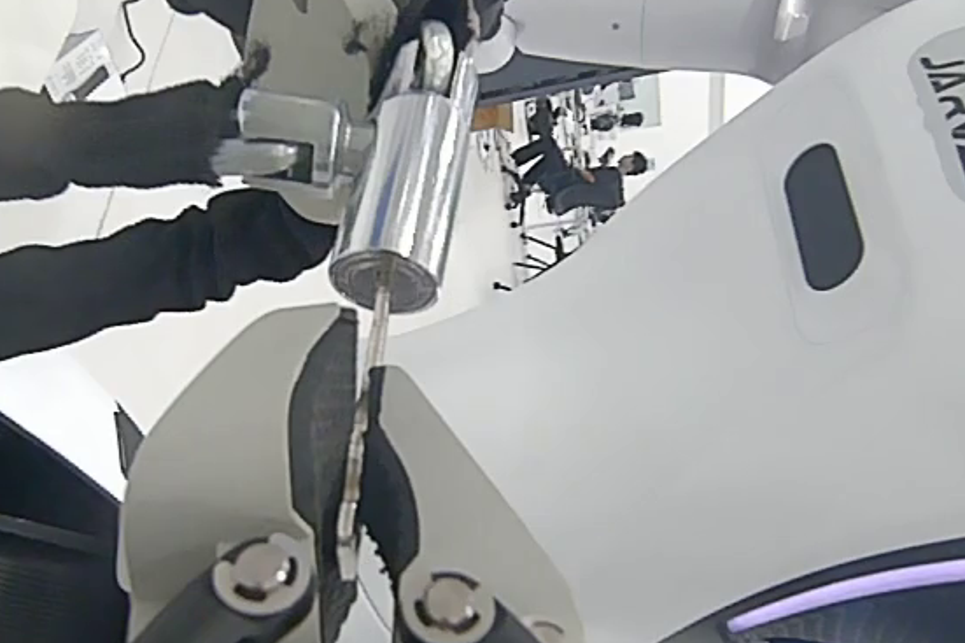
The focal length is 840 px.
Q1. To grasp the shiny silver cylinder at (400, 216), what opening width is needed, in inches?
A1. 0.6 inches

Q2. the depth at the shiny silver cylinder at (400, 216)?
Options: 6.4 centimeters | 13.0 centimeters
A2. 13.0 centimeters

